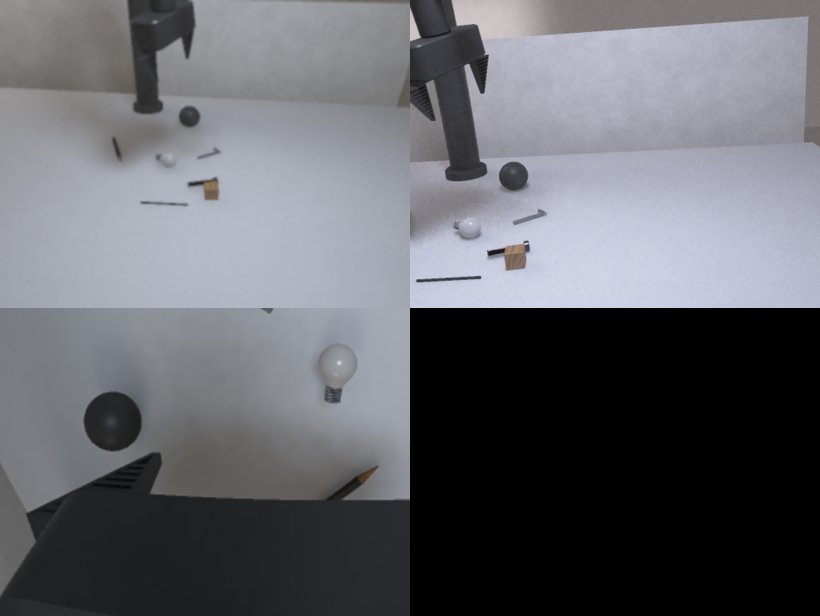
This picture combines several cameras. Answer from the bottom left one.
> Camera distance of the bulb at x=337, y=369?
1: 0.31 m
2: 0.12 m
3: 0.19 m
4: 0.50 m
1
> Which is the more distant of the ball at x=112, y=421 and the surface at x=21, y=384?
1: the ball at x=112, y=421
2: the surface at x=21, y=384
2
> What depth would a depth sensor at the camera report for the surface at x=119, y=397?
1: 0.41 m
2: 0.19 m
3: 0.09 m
1
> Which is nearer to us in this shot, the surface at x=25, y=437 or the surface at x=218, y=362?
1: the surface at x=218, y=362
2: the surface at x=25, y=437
1
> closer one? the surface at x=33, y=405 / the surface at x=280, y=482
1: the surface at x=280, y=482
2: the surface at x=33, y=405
1
